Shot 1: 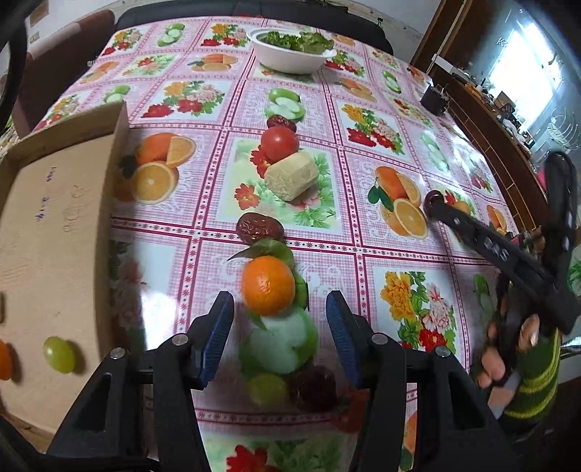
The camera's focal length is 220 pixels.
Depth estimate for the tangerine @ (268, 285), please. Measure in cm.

11.4 centimetres.

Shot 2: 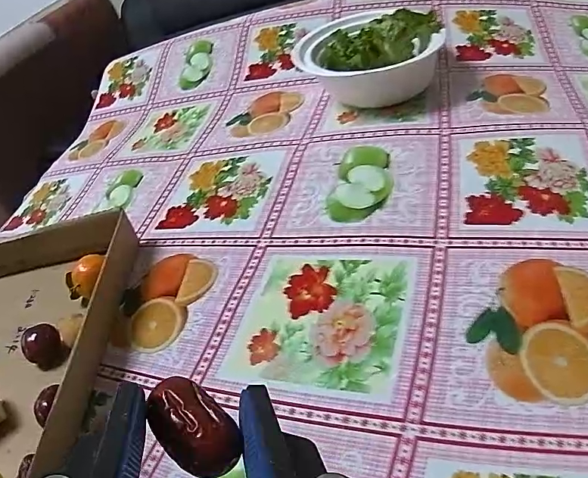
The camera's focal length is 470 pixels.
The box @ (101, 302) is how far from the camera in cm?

28.4 centimetres.

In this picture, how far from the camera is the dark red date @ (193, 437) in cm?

10.9 centimetres.

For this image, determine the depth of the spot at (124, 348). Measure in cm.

28.2 centimetres.

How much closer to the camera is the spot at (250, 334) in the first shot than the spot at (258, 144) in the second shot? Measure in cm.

29.7 centimetres.

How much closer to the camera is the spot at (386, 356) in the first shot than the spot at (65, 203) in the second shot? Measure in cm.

40.4 centimetres.

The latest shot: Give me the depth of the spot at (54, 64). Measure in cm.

145.4 centimetres.

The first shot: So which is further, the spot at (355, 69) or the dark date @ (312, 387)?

The spot at (355, 69).

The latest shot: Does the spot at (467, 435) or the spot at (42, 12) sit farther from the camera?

The spot at (42, 12).

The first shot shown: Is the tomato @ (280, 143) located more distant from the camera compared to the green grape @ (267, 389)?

Yes.

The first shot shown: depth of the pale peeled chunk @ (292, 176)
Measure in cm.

16.0 centimetres.

